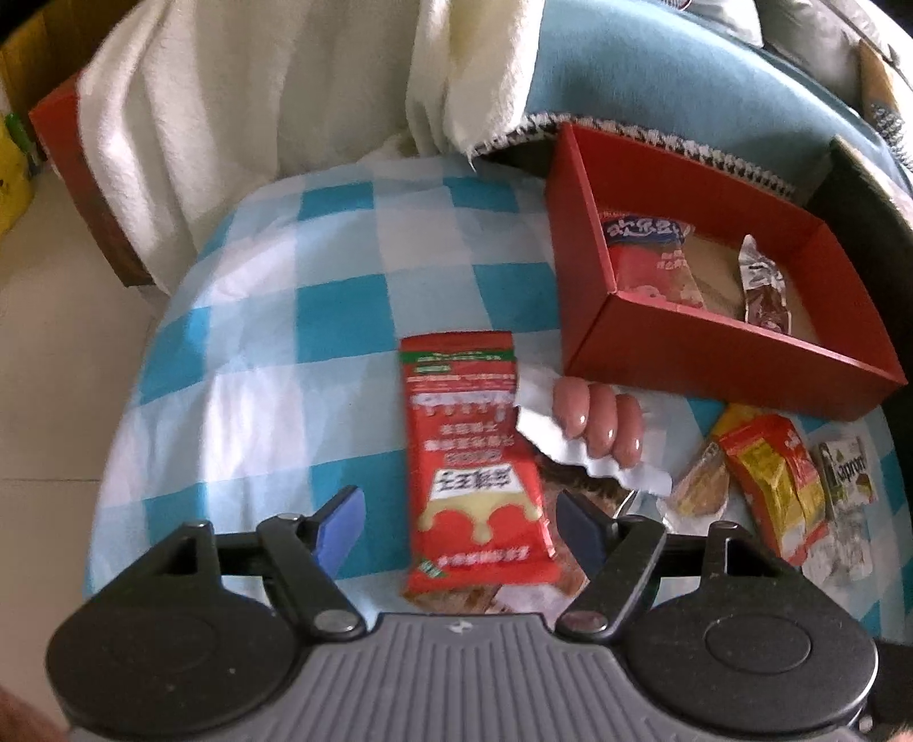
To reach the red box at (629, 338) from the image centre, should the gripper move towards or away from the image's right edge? towards
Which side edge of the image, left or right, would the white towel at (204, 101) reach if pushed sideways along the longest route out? right
